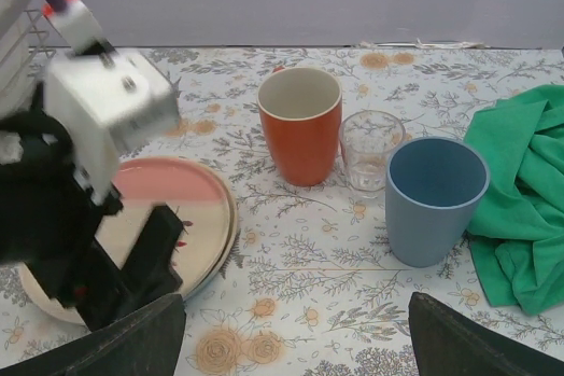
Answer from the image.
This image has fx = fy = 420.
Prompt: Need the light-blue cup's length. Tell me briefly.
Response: Roughly 10.9 cm at its longest.

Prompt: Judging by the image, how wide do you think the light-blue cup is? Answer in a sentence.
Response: My estimate is 7.2 cm.

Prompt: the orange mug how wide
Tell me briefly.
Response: Around 7.4 cm, I'd say.

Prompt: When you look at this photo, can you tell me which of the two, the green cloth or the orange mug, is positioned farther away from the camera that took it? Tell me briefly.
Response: the orange mug

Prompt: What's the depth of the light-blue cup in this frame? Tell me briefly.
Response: 37.0 cm from the camera.

